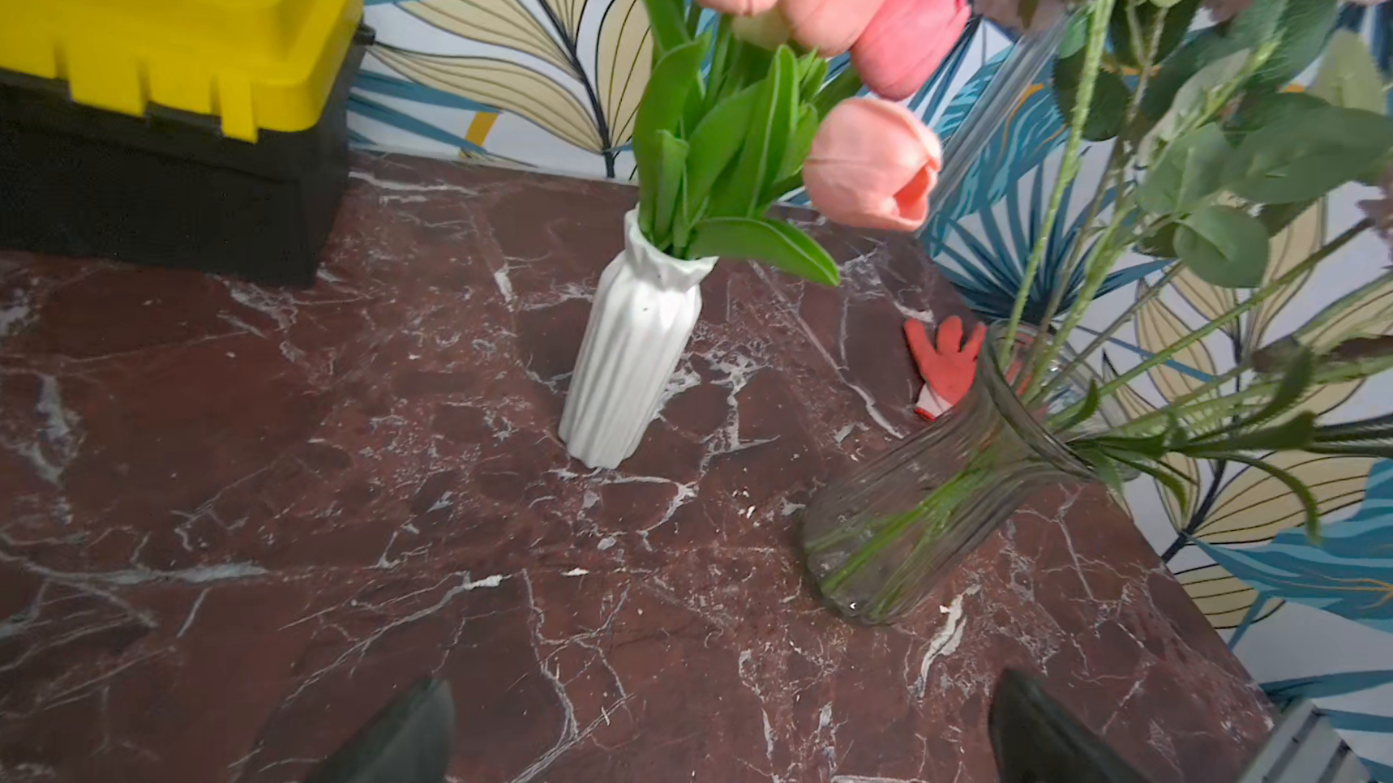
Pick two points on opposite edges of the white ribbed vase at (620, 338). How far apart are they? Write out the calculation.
Physical size ≈ 5.7 cm
Opposite edges: (586, 325), (678, 362)
Apparent size = sqrt((678 - 586)^2 + (362 - 325)^2) = 99 px
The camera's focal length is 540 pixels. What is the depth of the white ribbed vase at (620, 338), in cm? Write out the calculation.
Distance = focal length * physical size / apparent size = 540 * 5.7 / 99 = 31.1 cm
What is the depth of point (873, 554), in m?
0.358
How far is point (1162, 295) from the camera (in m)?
0.656
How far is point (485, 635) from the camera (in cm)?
31.0
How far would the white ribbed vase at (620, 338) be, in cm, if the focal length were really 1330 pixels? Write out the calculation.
Distance = focal length * physical size / apparent size = 1330 * 5.7 / 99 = 76.6 cm
